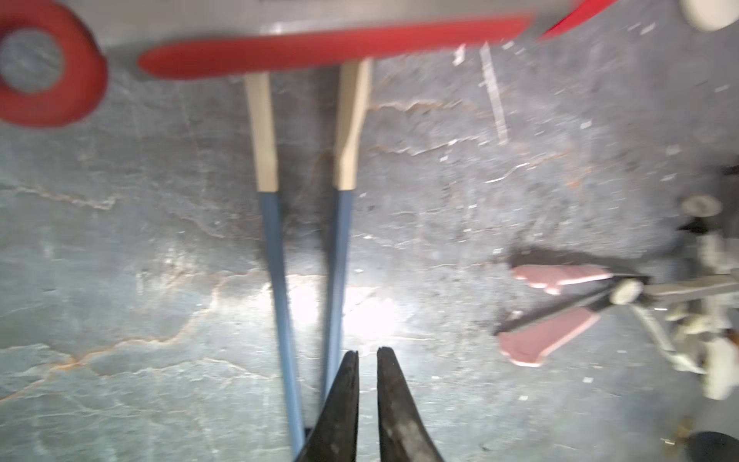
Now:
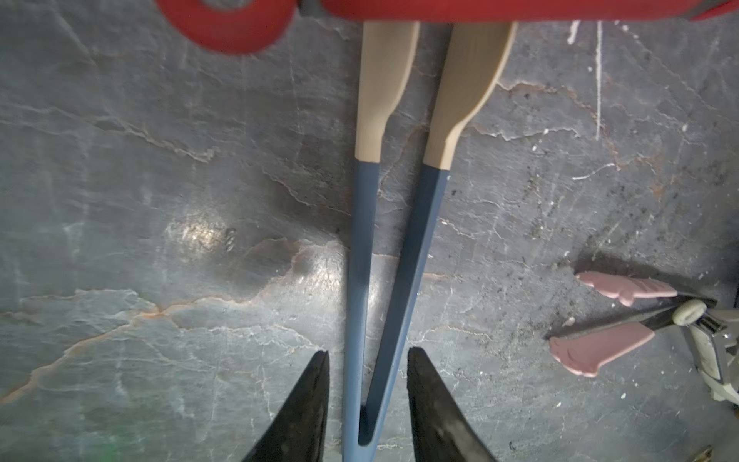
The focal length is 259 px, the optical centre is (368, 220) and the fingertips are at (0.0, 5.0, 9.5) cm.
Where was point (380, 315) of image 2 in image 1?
[317, 334]
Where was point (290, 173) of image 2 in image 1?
[199, 209]
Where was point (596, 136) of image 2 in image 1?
[501, 142]
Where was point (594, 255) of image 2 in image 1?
[524, 250]
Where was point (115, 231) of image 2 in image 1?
[17, 287]
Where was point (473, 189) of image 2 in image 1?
[391, 203]
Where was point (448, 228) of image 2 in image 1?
[372, 242]
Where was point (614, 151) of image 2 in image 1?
[523, 152]
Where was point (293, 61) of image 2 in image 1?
[185, 106]
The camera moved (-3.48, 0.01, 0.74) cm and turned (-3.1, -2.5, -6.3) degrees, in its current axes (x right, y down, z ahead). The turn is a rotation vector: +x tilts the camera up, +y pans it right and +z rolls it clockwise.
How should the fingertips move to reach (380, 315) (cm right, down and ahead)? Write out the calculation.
Same point in image 1: (317, 334)
Lens distortion: small
Without the rotation = (317, 334) rotated by (3.1, 2.5, 6.3) degrees = (319, 311)
Shift in x = 319 - 380 = -61 px
Pixels from centre = 319 - 368 = -49 px
Depth = (focal length · move right - pixels from centre · move ahead) / shift = (259 · (-3.48) - (-49) · 0.74) / (-61) = (-901.32 - (-36.26)) / (-61) = -865.06 / (-61) = 14.2 cm
Right of the camera ≈ 0.6 cm
Down from the camera ≈ 4.8 cm
Offset = (right, down, depth) - fingertips = (0.6, 4.8, 14.2) - (0.0, 5.0, 9.5) = (0.6, -0.2, 4.7) cm
Would closing now pinch that exact spot? no
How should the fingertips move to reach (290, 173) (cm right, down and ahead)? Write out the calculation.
Same point in image 1: (199, 209)
Lens distortion: small
Without the rotation = (199, 209) rotated by (3.1, 2.5, 6.3) degrees = (217, 178)
Shift in x = 217 - 290 = -73 px
Pixels from centre = 217 - 368 = -151 px
Depth = (focal length · move right - pixels from centre · move ahead) / shift = (259 · (-3.48) - (-151) · 0.74) / (-73) = (-901.32 - (-111.74)) / (-73) = -789.58 / (-73) = 10.8 cm
Right of the camera = (x - centre x) · depth / focal length = (290 - 368) · 10.8 / 259 = -3.3 cm
Down from the camera = (y - centre y) · depth / focal length = (173 - 220) · 10.8 / 259 = -2.0 cm
Offset = (right, down, depth) - fingertips = (-3.3, -2.0, 10.8) - (0.0, 5.0, 9.5) = (-3.3, -7.0, 1.3) cm
Would closing now pinch that exact spot? no
